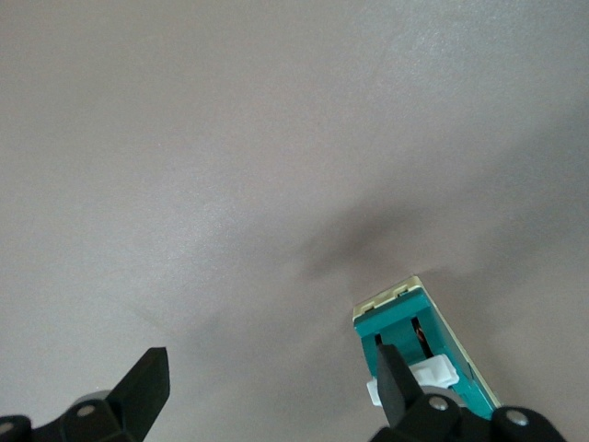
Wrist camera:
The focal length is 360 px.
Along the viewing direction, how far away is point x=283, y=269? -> Point x=283, y=269 sits about 22.6 cm away.
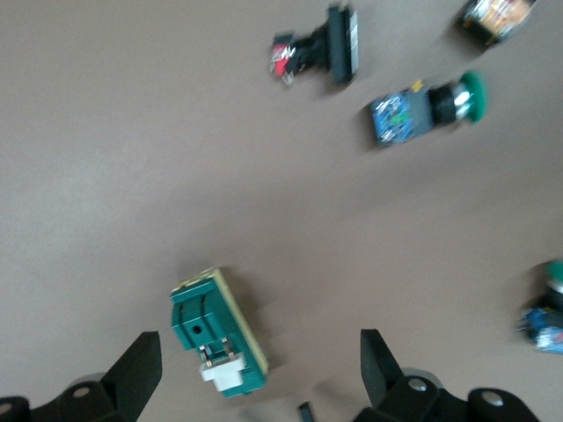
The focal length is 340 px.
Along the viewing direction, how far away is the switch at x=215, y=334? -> The switch at x=215, y=334 sits about 28.9 cm away.
